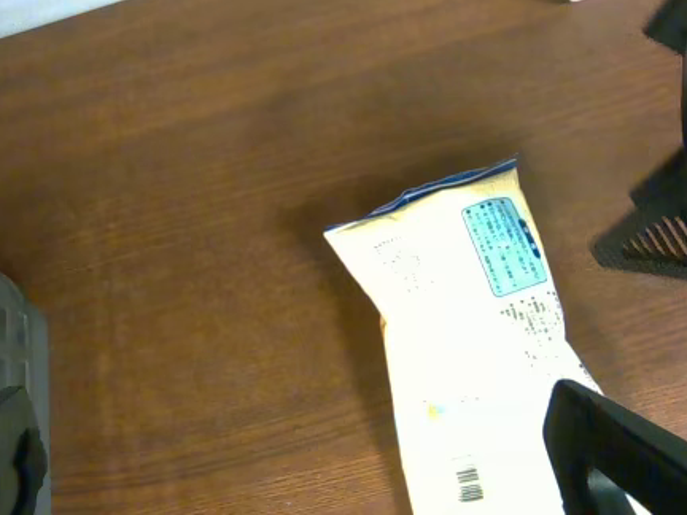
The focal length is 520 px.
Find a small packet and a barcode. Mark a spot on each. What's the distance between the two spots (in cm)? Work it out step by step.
Small packet: at (442, 258), depth ≈ 32.2 cm
Barcode: at (474, 490), depth ≈ 30.1 cm
Difference in the image plane ≈ 13.6 cm
Depth difference = 32.2 − 30.1 = 2.1 cm
Distance = √(difference in the image plane² + depth difference²) = √(13.6² + 2.1²) = 13.8 cm
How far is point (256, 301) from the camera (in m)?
0.372
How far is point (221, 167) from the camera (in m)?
0.412
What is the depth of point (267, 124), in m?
0.419
